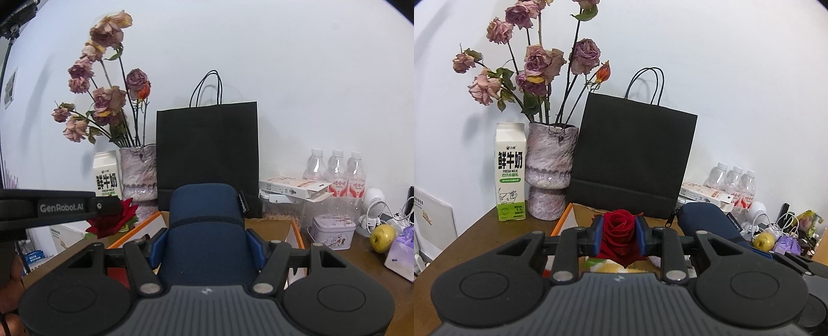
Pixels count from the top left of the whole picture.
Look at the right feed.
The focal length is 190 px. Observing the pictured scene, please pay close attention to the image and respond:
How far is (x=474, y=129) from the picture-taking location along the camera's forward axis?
50.6 cm

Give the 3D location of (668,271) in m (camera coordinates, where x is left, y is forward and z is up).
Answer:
(-0.018, 0.063, -0.037)

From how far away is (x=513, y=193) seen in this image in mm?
400

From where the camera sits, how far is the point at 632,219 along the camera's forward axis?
141 millimetres

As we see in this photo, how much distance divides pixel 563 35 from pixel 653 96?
0.325 m

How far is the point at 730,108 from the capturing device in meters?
0.496

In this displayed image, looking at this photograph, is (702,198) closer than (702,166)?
Yes

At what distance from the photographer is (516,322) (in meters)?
0.034

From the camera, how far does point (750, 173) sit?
20.25 inches

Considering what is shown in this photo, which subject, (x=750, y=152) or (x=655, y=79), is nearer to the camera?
(x=655, y=79)

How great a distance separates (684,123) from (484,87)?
41.5 cm

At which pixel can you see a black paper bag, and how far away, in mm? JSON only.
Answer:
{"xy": [634, 157], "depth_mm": 423}

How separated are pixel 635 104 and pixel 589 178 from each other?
0.195 m

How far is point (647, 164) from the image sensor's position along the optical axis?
424 millimetres

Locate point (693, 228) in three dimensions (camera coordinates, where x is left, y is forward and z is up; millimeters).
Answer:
(-72, 174, -56)

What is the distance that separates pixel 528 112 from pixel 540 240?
1.247 ft

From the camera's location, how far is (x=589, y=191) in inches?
17.22

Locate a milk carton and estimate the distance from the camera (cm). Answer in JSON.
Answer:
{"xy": [510, 171], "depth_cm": 38.3}

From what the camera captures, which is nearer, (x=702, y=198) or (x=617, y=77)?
(x=702, y=198)
